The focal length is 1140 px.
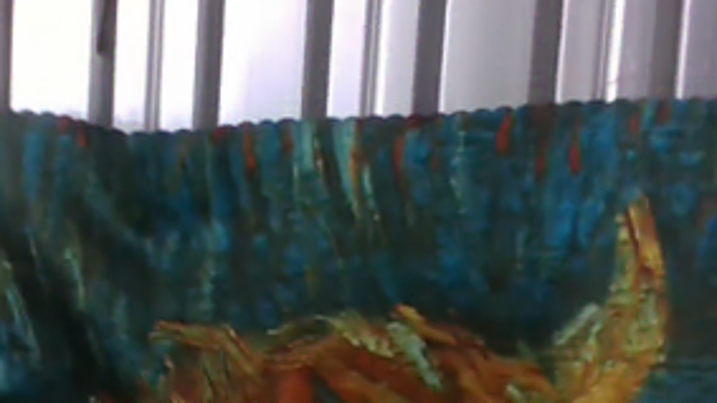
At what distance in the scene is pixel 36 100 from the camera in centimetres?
41.8

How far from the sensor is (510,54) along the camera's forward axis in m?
0.407

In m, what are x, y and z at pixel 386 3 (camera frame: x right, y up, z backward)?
(0.009, 0.069, -0.410)

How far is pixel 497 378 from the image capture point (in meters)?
0.406

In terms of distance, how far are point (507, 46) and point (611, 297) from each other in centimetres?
9.4

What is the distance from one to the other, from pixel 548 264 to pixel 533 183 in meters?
0.029

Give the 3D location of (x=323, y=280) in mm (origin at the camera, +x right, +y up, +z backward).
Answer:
(-13, -28, -409)

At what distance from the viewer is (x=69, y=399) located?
41.4 centimetres

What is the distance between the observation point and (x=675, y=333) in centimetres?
40.1

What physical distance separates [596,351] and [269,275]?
0.385 feet

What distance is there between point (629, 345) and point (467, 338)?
55 millimetres

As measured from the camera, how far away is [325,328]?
16.09 inches

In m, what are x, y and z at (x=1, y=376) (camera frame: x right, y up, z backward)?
(-0.134, -0.065, -0.418)

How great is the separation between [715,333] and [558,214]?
0.218 feet

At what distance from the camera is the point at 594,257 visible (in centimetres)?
40.3

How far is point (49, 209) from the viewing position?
0.410 metres

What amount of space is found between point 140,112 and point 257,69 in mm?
45

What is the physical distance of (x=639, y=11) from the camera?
404 millimetres
